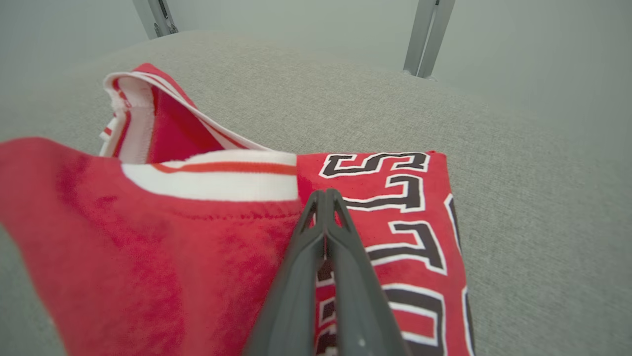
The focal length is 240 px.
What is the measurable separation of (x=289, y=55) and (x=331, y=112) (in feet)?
0.577

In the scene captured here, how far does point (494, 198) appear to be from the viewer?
6.84 inches

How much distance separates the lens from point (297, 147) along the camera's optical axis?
21.3 centimetres

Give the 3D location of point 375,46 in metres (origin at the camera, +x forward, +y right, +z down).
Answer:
(0.645, 0.165, -0.347)

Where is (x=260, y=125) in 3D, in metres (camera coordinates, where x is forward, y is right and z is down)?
(0.236, -0.052, -0.050)

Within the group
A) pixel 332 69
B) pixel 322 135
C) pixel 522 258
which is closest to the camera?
pixel 522 258

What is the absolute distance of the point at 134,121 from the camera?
0.132 meters

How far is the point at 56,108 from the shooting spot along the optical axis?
28.6 centimetres

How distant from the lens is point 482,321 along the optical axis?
0.122 meters

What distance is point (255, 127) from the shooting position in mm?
234

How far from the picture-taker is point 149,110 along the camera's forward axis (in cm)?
13.4

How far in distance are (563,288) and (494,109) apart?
209 mm

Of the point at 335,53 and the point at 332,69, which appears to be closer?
the point at 332,69

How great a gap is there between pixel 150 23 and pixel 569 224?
46.65 inches

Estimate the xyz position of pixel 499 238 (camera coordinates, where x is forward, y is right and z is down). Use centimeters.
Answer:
(15.2, 11.8, 3.9)

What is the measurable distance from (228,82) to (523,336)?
1.121 ft

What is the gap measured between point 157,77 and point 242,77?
0.638ft

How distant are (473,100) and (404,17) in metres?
0.405

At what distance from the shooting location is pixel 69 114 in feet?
0.893

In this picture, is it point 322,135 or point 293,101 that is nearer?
point 322,135

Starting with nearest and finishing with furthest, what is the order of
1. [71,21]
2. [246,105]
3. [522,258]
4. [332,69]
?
[522,258]
[246,105]
[332,69]
[71,21]

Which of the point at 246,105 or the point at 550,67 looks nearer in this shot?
the point at 246,105

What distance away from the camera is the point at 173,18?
1.004 meters
